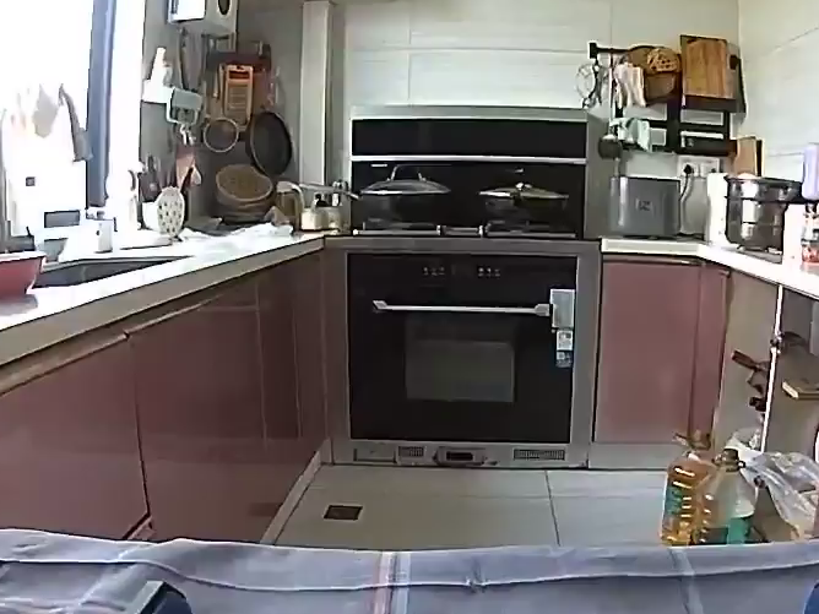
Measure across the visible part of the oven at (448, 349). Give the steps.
Real size ≈ 89.1 cm
Edges: (330, 346), (596, 354)
Size in pixels = √((596 - 330)² + (354 - 346)²) = 266 px
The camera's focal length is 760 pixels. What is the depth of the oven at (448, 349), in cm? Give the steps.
Depth = focal length · real size / size in pixels = 760 · 89.1 / 266 = 254.6 cm
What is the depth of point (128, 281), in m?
1.145
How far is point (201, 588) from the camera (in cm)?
39.0
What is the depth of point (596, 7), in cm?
276.8
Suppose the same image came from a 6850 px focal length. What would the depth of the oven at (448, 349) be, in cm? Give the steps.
Depth = focal length · real size / size in pixels = 6850 · 89.1 / 266 = 2294.5 cm
